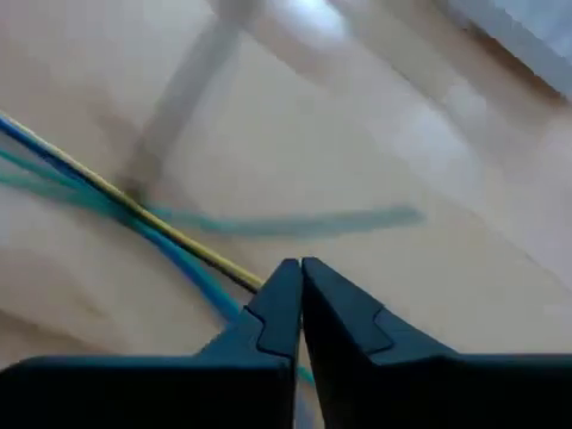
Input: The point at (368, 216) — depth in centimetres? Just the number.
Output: 17.1
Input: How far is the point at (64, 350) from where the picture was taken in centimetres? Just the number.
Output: 13.8
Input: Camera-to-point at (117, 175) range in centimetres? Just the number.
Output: 16.9
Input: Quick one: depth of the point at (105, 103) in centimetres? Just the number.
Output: 18.5
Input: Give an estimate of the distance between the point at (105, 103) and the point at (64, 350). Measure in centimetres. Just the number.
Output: 11.4
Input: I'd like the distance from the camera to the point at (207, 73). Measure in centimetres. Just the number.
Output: 19.7
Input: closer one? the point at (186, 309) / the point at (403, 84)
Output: point at (186, 309)
